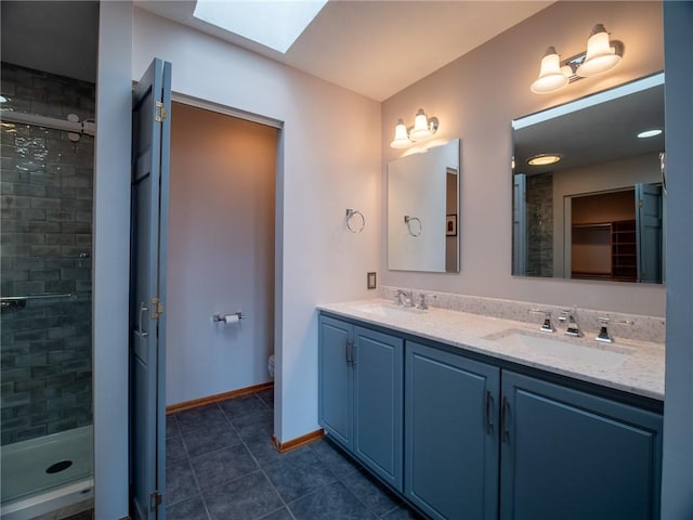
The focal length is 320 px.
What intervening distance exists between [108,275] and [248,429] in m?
1.54

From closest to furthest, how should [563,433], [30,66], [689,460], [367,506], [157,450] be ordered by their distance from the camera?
[689,460] < [563,433] < [157,450] < [367,506] < [30,66]

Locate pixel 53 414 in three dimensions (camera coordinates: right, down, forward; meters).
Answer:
(-2.00, 1.06, 2.16)

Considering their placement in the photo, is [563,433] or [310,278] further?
[310,278]

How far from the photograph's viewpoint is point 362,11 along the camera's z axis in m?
1.67

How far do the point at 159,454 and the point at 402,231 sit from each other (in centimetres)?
200

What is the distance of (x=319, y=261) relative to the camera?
232 cm

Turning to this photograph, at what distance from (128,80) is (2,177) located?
1.23 m

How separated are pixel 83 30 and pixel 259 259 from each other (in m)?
1.92

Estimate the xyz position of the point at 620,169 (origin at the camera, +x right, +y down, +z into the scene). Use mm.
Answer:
(1257, -414, 1444)

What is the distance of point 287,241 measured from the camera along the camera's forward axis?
2166 mm

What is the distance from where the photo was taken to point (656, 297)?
1.33 m

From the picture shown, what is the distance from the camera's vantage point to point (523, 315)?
5.74ft

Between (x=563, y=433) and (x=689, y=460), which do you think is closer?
(x=689, y=460)

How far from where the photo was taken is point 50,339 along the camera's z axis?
2.15 metres

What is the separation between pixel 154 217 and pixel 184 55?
3.45 feet

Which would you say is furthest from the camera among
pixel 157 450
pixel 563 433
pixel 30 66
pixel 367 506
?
pixel 30 66

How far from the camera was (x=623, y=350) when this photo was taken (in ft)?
4.25

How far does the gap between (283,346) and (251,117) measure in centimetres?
153

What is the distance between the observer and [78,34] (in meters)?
1.75

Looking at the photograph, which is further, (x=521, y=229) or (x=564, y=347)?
(x=521, y=229)

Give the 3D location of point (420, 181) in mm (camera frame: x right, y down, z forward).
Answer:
(553, -585, 2350)

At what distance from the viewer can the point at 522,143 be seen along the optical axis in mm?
1756
